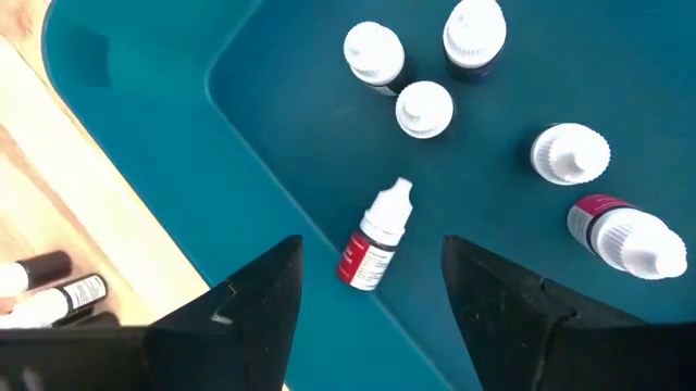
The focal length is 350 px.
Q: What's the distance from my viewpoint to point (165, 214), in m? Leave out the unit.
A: 0.112
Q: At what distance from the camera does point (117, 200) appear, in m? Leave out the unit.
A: 0.205
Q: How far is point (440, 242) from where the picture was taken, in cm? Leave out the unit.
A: 14.9
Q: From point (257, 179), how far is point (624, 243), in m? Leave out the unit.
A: 0.134
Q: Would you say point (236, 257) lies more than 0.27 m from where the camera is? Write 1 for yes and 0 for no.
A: 0
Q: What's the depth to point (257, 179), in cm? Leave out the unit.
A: 15.9
